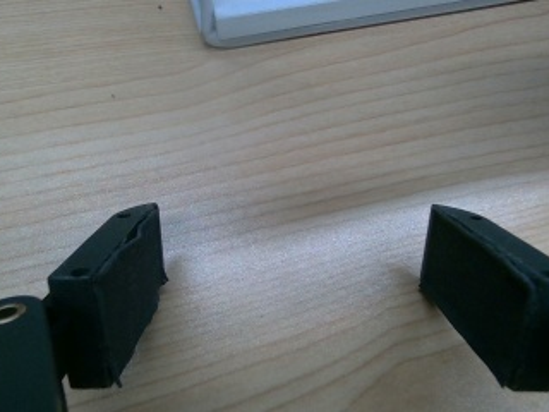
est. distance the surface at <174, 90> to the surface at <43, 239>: 7 cm
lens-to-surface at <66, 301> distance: 6 cm
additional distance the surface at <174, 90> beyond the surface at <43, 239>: 3 cm
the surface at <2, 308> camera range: 6 cm
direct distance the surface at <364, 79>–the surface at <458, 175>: 5 cm
